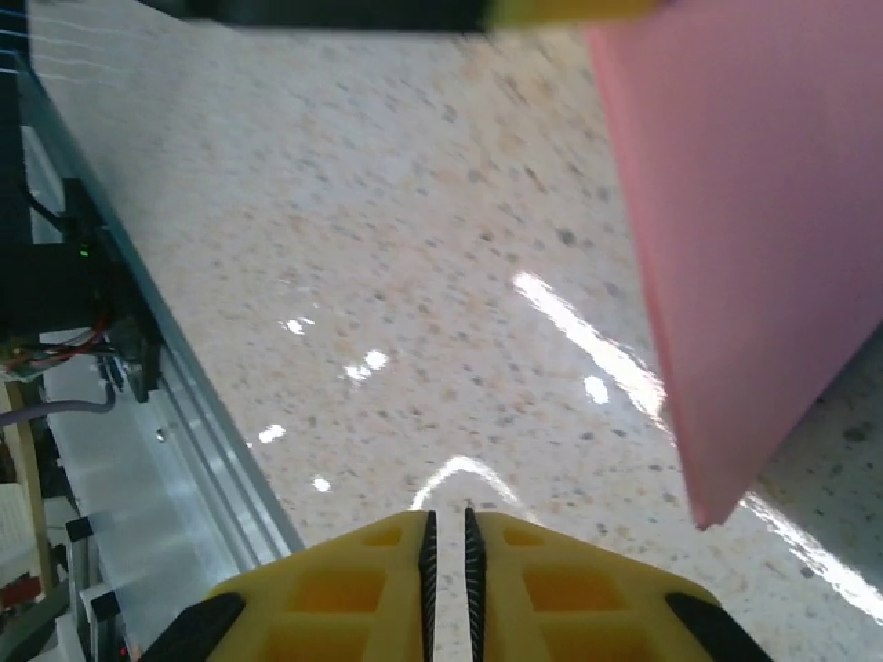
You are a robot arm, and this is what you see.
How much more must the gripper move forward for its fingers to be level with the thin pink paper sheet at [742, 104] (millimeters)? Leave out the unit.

29

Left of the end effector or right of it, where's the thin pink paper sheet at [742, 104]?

right

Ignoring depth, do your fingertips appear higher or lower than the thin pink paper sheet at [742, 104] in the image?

lower

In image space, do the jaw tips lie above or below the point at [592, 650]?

above

